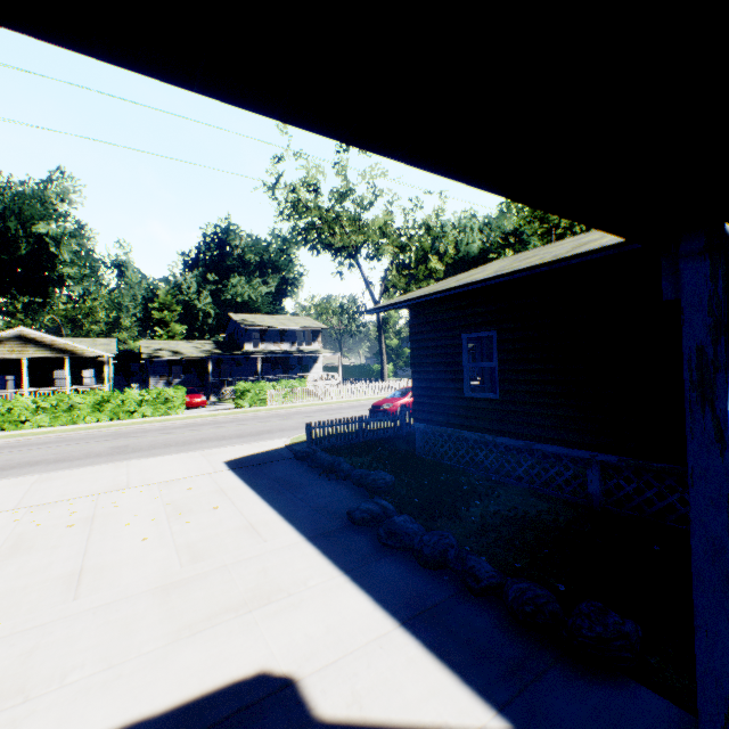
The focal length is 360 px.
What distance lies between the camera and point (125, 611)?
175 inches

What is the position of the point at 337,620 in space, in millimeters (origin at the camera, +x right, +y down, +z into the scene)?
(-304, 2902, 4137)

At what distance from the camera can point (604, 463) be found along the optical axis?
6.73 meters

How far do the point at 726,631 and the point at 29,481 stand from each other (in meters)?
14.0

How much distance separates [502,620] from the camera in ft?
13.2

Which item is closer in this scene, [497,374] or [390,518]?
[390,518]

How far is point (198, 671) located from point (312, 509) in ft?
12.8

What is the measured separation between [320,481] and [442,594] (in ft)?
16.7

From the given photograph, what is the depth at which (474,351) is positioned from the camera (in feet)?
207

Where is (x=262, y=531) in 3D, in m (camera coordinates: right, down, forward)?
(-1.81, 2.97, 6.48)

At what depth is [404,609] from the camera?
426 centimetres

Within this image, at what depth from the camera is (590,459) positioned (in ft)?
22.5

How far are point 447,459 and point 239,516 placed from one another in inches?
220

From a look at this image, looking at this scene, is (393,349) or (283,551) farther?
(393,349)

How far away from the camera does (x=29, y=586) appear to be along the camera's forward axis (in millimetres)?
5074

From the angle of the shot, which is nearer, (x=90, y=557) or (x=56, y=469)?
(x=90, y=557)

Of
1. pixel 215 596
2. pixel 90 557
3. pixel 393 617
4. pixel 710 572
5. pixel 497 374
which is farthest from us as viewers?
pixel 497 374

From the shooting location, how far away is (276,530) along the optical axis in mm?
6504

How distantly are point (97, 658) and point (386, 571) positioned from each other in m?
3.33

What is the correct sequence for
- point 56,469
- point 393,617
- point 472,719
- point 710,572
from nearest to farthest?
point 710,572
point 472,719
point 393,617
point 56,469

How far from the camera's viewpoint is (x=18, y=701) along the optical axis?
10.7 feet

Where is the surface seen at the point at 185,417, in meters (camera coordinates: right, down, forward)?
(-11.01, 3.25, 22.36)

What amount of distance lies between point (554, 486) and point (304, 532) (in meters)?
5.13
